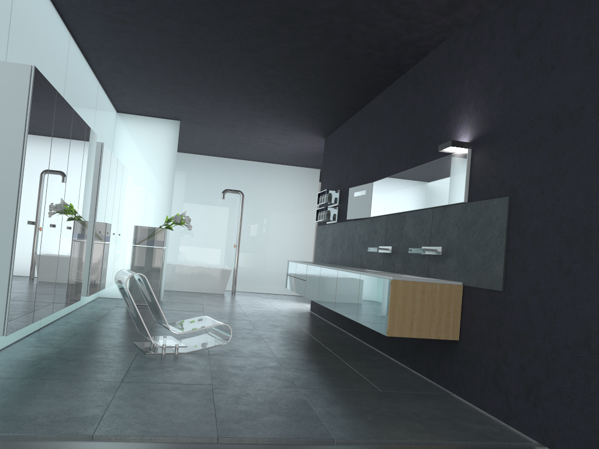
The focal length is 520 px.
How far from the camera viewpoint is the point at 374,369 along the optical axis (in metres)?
5.85

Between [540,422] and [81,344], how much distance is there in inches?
185

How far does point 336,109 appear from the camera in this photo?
29.7 ft

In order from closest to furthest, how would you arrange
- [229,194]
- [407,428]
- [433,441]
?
[433,441] → [407,428] → [229,194]

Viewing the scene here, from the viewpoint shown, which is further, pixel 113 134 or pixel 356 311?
pixel 113 134

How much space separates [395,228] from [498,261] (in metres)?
2.44

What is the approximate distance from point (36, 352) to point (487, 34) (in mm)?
5468

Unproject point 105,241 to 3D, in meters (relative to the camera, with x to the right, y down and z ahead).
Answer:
(-3.10, 0.09, 8.27)

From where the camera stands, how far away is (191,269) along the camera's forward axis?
44.0ft

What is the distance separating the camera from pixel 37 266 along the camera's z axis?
190 inches

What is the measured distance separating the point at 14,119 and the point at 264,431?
10.3 feet

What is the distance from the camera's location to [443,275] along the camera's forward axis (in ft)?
17.7

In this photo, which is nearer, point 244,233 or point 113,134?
point 113,134

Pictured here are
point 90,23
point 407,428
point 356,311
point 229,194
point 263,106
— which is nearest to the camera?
point 407,428

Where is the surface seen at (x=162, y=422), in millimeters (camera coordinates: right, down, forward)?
(-929, 1270, 3528)

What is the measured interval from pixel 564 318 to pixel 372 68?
4.46 meters

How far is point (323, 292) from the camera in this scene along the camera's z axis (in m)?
7.28

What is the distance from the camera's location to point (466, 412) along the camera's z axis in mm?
4428

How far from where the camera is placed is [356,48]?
635 centimetres

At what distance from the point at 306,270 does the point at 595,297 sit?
5.45m

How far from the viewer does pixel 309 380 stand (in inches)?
199

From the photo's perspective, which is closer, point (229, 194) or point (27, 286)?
point (27, 286)

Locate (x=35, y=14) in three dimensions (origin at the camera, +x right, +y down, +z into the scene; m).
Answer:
(-2.70, -2.27, 5.31)
